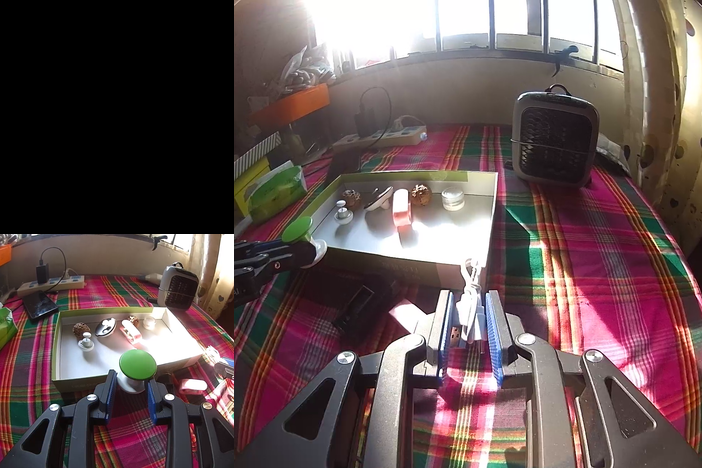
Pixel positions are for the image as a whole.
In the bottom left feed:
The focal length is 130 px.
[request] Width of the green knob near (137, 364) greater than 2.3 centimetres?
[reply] yes
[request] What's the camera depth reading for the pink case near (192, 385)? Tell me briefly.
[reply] About 16.6 centimetres from the camera.
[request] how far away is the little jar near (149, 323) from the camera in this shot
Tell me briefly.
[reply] 26.5 centimetres or so.
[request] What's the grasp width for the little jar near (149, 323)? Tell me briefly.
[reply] Maybe 2.8 centimetres.
